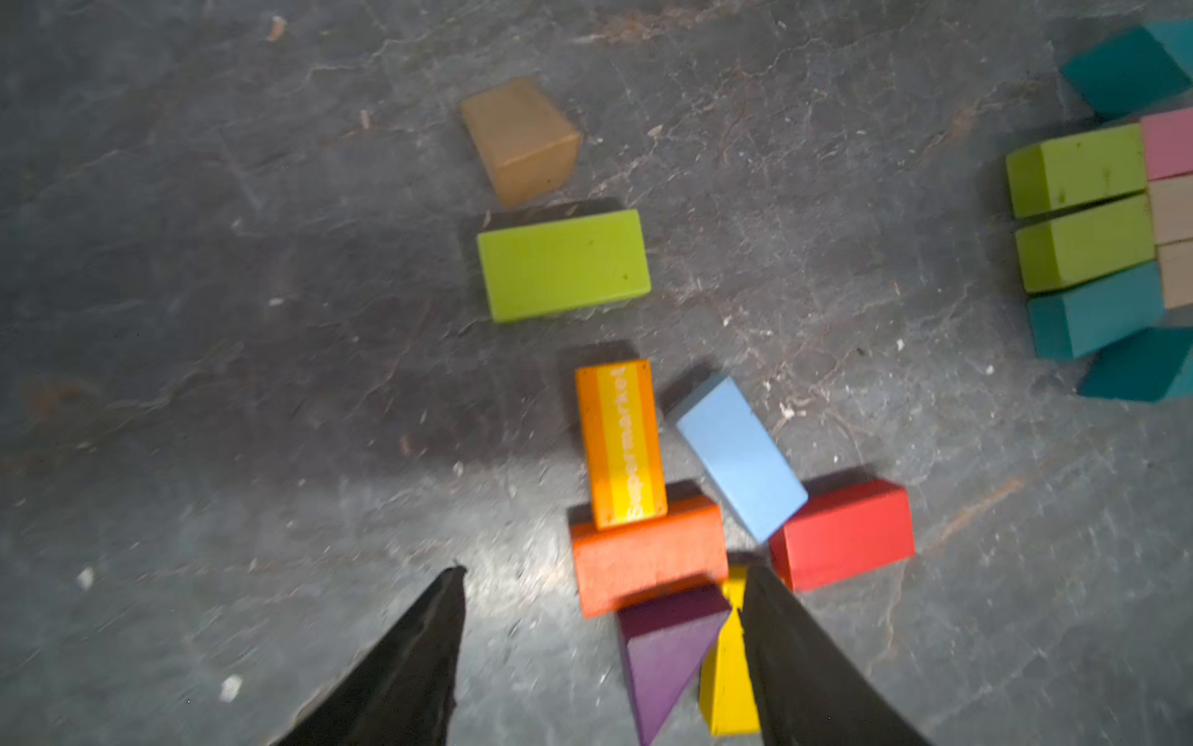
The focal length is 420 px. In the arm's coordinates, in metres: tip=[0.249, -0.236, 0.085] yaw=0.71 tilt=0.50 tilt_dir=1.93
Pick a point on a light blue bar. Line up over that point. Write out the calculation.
Light blue bar: at (739, 454)
Where the gripper would land: (567, 492)
Gap right in the picture ≈ 0.068 m
Gap up in the picture ≈ 0.016 m
Picture right, in the arm's axes = (cos(yaw), sin(yaw)) = (cos(0.71), sin(0.71)) = (0.758, 0.652)
Picture up, in the arm's axes = (-sin(yaw), cos(yaw)) = (-0.652, 0.758)
Move = gap right × picture right + gap up × picture up = 0.068 × (0.758, 0.652) + 0.016 × (-0.652, 0.758) = (0.041, 0.056) m
Goal = tip + move = (0.249, -0.236) + (0.041, 0.056) = (0.290, -0.180) m
Distance to move = √(0.041² + 0.056²) = 0.069 m
Already lined up (within 0.02 m)? 0.069 ≥ 0.02, so no
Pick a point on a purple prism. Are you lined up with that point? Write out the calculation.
Purple prism: at (664, 653)
Where the gripper would land: (567, 492)
Gap right in the picture ≈ 0.033 m
Gap up in the picture ≈ -0.048 m
Picture right, in the arm's axes = (cos(yaw), sin(yaw)) = (cos(0.71), sin(0.71)) = (0.758, 0.652)
Picture up, in the arm's axes = (-sin(yaw), cos(yaw)) = (-0.652, 0.758)
Move = gap right × picture right + gap up × picture up = 0.033 × (0.758, 0.652) + (-0.048) × (-0.652, 0.758) = (0.056, -0.015) m
Goal = tip + move = (0.249, -0.236) + (0.056, -0.015) = (0.305, -0.251) m
Distance to move = √(0.056² + (-0.015)²) = 0.058 m
Lined up (within 0.02 m)? 0.058 ≥ 0.02, so no
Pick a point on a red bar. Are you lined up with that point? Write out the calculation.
Red bar: at (845, 534)
Where the gripper would land: (567, 492)
Gap right in the picture ≈ 0.117 m
Gap up in the picture ≈ -0.019 m
Picture right, in the arm's axes = (cos(yaw), sin(yaw)) = (cos(0.71), sin(0.71)) = (0.758, 0.652)
Picture up, in the arm's axes = (-sin(yaw), cos(yaw)) = (-0.652, 0.758)
Move = gap right × picture right + gap up × picture up = 0.117 × (0.758, 0.652) + (-0.019) × (-0.652, 0.758) = (0.101, 0.062) m
Goal = tip + move = (0.249, -0.236) + (0.101, 0.062) = (0.350, -0.174) m
Distance to move = √(0.101² + 0.062²) = 0.119 m
Lined up (within 0.02 m)? 0.119 ≥ 0.02, so no
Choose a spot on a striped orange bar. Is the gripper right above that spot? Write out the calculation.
Striped orange bar: at (622, 444)
Where the gripper would land: (567, 492)
Gap right in the picture ≈ 0.020 m
Gap up in the picture ≈ 0.021 m
Picture right, in the arm's axes = (cos(yaw), sin(yaw)) = (cos(0.71), sin(0.71)) = (0.758, 0.652)
Picture up, in the arm's axes = (-sin(yaw), cos(yaw)) = (-0.652, 0.758)
Move = gap right × picture right + gap up × picture up = 0.020 × (0.758, 0.652) + 0.021 × (-0.652, 0.758) = (0.001, 0.029) m
Goal = tip + move = (0.249, -0.236) + (0.001, 0.029) = (0.250, -0.207) m
Distance to move = √(0.001² + 0.029²) = 0.029 m
Lined up (within 0.02 m)? 0.029 ≥ 0.02, so no
